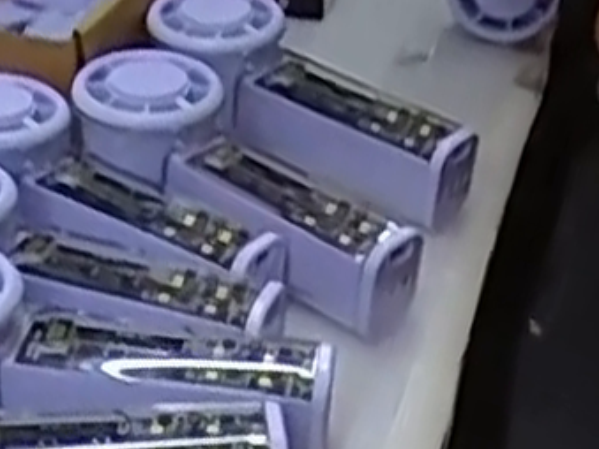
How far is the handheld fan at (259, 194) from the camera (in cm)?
46.5
